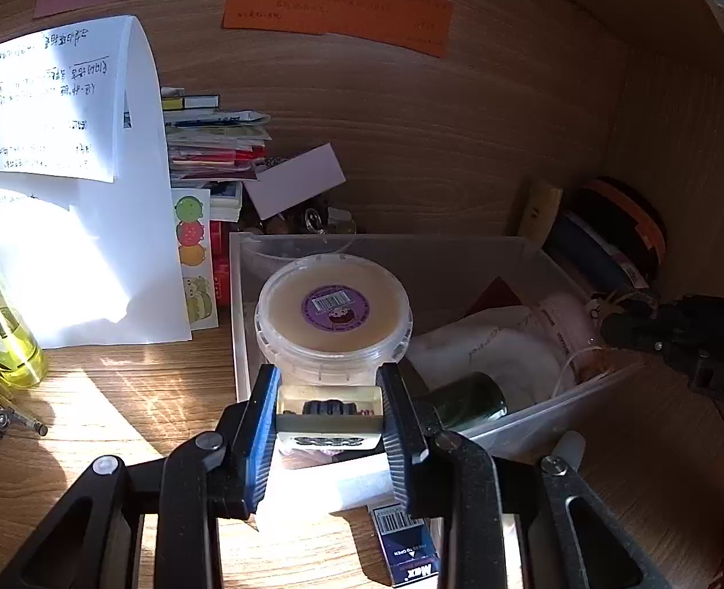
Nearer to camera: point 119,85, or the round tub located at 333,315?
Point 119,85.

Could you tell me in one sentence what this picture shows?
A black two-fingered gripper reaches over a wooden surface towards a translucent plastic bin of assorted items, with papers and a stack of small things behind it.

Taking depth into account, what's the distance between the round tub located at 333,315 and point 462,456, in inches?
About 3.5 inches.

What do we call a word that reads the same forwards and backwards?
It is called a palindrome.

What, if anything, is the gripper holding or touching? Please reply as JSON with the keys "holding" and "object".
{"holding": true, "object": "small pale yellowish box-like item with dark shapes on it"}

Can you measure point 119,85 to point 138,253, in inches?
About 4.7 inches.

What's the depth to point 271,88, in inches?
About 10.3 inches.

